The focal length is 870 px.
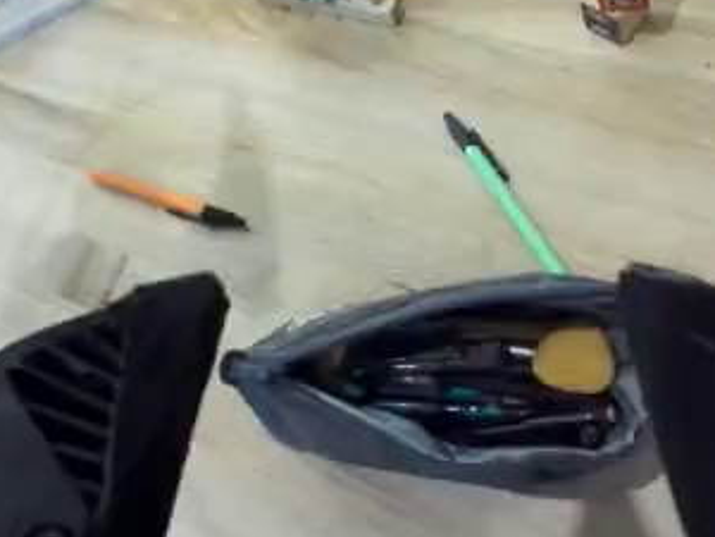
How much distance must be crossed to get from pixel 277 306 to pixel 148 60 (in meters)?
0.250

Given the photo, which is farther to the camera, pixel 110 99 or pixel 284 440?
pixel 110 99

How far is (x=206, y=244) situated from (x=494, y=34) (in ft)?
0.799

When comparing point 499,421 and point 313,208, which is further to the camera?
point 313,208

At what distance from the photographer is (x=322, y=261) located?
1.868ft

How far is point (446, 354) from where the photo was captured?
48.0 centimetres

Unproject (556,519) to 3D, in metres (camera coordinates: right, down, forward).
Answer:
(0.106, 0.132, 0.462)

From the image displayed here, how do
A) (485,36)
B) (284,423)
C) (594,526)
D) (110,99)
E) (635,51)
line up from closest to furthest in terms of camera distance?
1. (594,526)
2. (284,423)
3. (635,51)
4. (485,36)
5. (110,99)

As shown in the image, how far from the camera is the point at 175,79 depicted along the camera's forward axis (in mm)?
673

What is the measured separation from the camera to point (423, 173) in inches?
22.17

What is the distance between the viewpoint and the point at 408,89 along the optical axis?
0.590 metres

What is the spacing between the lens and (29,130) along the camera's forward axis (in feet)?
2.343

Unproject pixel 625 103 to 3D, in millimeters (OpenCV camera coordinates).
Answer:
(165, -102, 525)

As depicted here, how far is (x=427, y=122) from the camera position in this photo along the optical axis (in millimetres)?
574

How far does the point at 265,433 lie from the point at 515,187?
21.6cm

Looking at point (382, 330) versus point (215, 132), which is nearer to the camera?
point (382, 330)

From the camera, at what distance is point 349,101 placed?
23.82 inches

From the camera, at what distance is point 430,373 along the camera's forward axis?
1.585ft

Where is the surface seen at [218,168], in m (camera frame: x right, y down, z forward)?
(-0.099, -0.072, 0.629)

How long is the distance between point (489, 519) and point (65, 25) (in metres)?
0.536

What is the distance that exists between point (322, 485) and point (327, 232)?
0.161 meters

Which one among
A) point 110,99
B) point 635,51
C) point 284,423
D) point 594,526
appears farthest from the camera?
point 110,99

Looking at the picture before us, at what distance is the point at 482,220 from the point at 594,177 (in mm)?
73
